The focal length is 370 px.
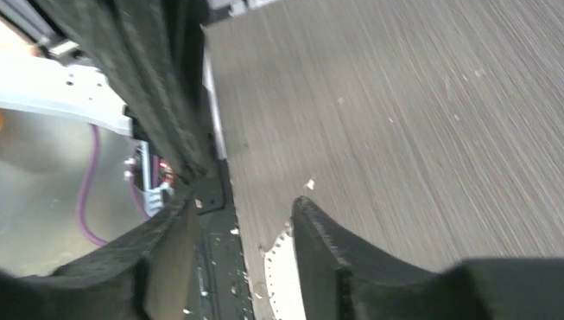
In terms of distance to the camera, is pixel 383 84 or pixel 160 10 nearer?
pixel 160 10

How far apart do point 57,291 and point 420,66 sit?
0.513 m

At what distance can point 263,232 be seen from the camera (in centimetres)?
45.6

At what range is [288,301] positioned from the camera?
16.47 inches

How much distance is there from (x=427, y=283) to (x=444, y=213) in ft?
1.334

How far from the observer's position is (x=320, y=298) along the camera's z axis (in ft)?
0.320

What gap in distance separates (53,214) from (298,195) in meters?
0.377

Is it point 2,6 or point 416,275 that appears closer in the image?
point 416,275

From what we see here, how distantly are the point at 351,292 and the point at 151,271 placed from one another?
0.046 meters

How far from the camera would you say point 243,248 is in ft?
1.493

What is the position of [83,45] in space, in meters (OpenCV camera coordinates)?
(-0.067, -0.038, 0.119)

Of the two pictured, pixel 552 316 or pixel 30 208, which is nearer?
pixel 552 316

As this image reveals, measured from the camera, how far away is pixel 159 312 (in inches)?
3.65

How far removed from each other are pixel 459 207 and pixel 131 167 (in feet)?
1.411

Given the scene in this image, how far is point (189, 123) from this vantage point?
0.131m

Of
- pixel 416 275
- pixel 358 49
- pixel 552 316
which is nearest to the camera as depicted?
pixel 552 316

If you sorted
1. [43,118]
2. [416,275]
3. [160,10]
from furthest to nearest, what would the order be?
[43,118], [160,10], [416,275]

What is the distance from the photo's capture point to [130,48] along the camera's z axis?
0.123 m

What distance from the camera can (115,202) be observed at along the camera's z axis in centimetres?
52.2

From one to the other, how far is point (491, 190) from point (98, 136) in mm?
550

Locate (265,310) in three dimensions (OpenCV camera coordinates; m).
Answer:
(-0.019, 0.169, 0.419)

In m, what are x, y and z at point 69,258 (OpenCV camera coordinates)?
(-0.301, 0.139, 0.503)

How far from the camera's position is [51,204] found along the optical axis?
548 mm
